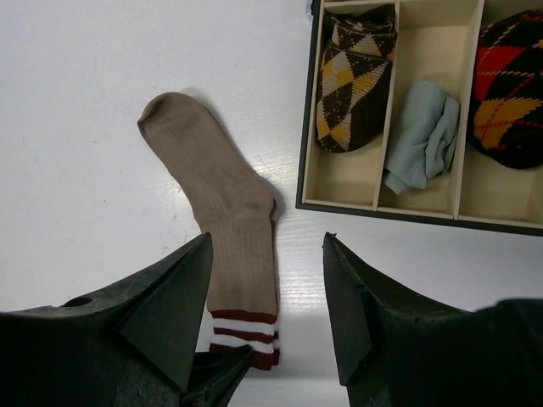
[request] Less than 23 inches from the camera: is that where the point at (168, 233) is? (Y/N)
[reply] Y
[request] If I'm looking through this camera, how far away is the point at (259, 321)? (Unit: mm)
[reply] 339 millimeters
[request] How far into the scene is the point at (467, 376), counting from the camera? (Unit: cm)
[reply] 4.0 centimeters
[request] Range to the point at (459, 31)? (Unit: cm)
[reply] 27.7 centimeters
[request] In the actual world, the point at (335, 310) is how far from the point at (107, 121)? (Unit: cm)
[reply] 39.4 centimeters
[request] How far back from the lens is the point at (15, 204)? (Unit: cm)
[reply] 46.2 centimeters
